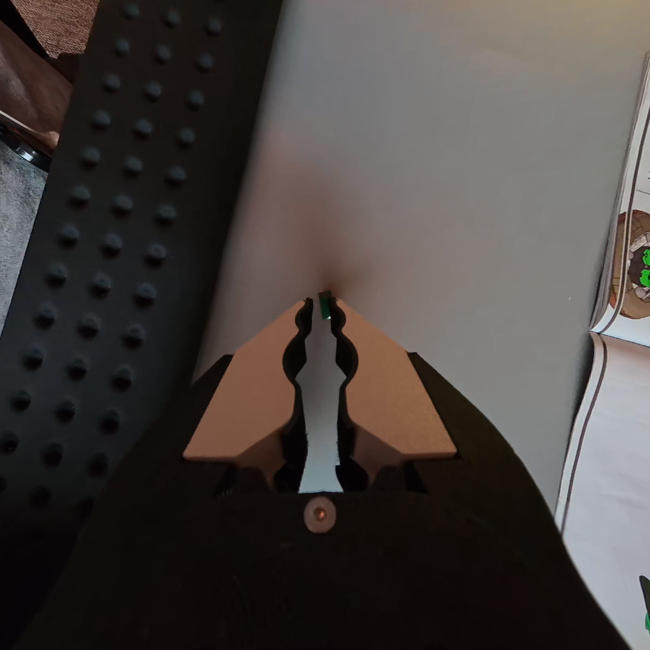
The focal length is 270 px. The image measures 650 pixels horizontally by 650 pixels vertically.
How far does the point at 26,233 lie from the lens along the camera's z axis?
0.558 feet

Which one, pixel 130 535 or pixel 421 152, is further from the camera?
pixel 421 152

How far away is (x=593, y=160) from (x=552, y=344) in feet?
0.416

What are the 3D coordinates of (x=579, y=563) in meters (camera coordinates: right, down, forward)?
(0.156, 0.146, 0.167)

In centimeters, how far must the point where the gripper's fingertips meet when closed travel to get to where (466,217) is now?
11.0

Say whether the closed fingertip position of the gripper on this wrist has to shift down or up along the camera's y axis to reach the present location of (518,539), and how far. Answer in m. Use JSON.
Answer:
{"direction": "down", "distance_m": 0.053}

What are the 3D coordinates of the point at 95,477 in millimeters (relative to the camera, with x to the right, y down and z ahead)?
(-115, 77, 137)

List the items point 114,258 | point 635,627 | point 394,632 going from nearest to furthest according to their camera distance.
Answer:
point 394,632 < point 114,258 < point 635,627

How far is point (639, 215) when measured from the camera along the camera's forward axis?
0.178m

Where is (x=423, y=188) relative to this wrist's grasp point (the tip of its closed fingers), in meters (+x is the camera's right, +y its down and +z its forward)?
(0.065, -0.075, 0.022)

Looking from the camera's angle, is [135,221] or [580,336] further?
[580,336]

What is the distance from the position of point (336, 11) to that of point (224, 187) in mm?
143

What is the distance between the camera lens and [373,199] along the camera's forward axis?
0.569ft

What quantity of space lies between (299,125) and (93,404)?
198mm

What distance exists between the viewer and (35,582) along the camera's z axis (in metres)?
0.133

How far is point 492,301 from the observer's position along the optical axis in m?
0.174

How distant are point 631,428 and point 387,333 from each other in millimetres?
163

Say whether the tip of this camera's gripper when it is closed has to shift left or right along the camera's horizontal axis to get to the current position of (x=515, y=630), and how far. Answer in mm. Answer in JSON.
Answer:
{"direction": "right", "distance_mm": 28}

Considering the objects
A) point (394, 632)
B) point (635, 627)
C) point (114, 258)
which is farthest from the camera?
point (635, 627)

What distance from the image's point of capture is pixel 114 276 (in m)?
0.142

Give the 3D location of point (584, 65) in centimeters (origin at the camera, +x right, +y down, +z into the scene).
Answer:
(17.6, -17.5, 18.4)

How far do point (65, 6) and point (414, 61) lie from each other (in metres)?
1.423

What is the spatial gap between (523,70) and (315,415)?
0.264 meters

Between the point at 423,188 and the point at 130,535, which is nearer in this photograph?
the point at 130,535

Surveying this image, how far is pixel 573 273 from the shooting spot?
0.177 meters

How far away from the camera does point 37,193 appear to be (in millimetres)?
172

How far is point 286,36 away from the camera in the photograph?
0.176 meters
